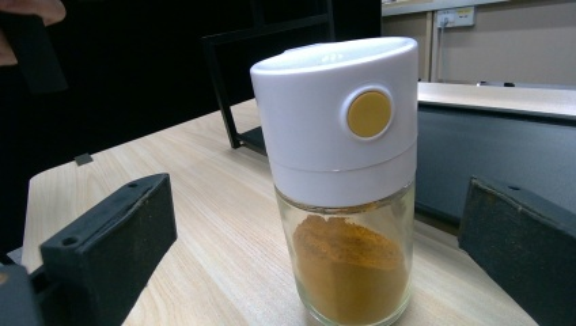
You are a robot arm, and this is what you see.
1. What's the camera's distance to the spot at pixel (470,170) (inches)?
9.7 in from the camera.
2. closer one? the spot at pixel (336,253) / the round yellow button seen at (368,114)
Pretty sure it's the round yellow button seen at (368,114).
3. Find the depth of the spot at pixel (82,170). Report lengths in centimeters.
About 42.1 cm from the camera.
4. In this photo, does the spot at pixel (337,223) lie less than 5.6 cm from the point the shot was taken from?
no
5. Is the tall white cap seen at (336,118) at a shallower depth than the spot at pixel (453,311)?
yes
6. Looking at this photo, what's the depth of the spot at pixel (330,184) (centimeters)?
Close to 10.3 cm.
